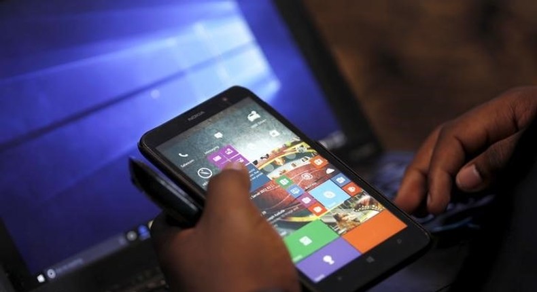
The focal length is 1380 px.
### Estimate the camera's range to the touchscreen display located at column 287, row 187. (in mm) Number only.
842

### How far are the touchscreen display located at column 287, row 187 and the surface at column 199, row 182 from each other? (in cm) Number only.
5.4

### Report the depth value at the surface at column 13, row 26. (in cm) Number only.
93.9

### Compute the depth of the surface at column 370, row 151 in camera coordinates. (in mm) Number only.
1089

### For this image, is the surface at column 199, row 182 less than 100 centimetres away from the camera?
Yes.

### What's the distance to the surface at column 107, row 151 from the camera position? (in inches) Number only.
38.1

